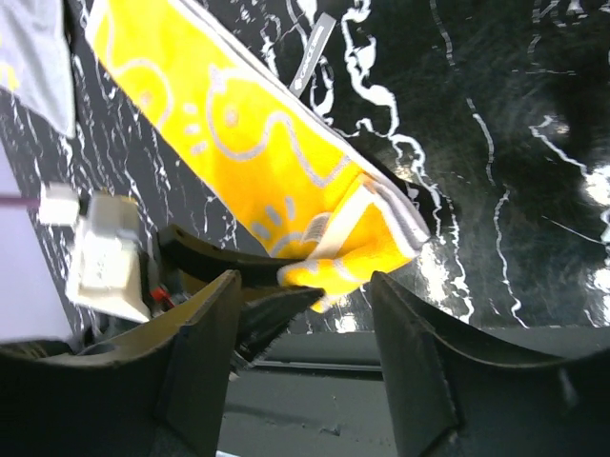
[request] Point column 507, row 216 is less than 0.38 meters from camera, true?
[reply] yes
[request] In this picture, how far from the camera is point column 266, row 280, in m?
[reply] approximately 0.297 meters
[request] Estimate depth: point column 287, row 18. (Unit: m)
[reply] approximately 0.279 meters
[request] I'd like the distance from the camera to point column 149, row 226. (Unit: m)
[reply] approximately 0.457 meters
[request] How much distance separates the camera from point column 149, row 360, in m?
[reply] approximately 0.067 meters
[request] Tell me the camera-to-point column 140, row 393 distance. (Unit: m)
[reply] approximately 0.062 meters
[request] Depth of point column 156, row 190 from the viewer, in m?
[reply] approximately 0.429 meters
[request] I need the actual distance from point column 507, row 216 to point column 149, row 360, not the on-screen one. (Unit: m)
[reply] approximately 0.221 meters
